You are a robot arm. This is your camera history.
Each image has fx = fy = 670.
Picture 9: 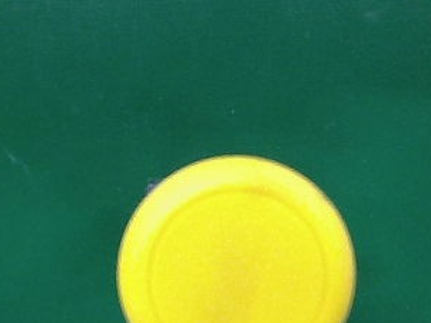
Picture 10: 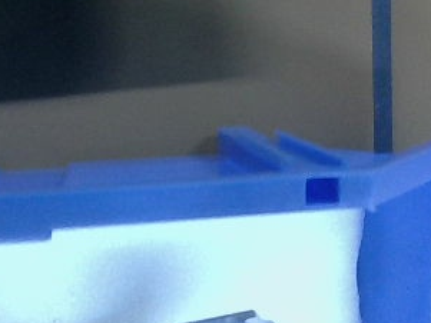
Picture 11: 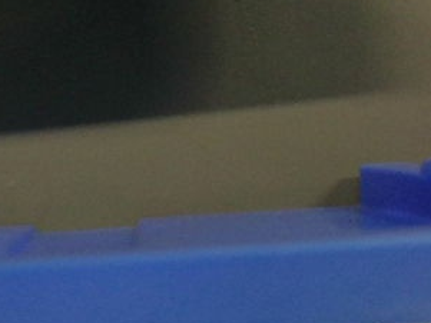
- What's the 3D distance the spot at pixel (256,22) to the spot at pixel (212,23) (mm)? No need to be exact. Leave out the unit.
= 14
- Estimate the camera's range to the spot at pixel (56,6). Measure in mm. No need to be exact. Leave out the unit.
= 208
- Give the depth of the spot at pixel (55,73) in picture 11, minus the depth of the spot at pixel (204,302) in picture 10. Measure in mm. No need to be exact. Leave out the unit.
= -101
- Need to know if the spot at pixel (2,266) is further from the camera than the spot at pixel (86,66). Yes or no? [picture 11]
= No
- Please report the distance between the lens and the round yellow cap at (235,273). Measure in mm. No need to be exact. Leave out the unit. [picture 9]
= 141
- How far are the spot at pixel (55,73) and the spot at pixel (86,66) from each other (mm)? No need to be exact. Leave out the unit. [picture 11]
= 10
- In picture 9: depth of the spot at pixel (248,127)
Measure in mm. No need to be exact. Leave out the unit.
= 175
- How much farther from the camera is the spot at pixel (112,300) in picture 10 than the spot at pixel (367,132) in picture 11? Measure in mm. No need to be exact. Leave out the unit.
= 80
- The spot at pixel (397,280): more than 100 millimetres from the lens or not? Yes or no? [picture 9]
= Yes
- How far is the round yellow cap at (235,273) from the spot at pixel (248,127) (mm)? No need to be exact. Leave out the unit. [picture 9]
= 48
